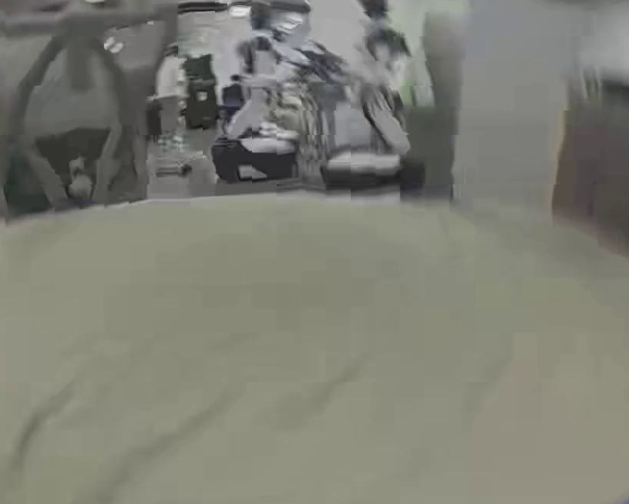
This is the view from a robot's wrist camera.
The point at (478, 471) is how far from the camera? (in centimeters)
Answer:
The camera is 25.4 cm from the point at (478, 471).
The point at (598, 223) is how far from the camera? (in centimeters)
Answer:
The camera is 102.7 cm from the point at (598, 223).
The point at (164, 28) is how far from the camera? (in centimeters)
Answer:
The camera is 96.3 cm from the point at (164, 28).
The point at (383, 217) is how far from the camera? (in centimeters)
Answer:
The camera is 87.3 cm from the point at (383, 217).
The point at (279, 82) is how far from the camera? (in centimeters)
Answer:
The camera is 351.8 cm from the point at (279, 82).
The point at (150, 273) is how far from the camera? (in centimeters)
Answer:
The camera is 53.0 cm from the point at (150, 273).
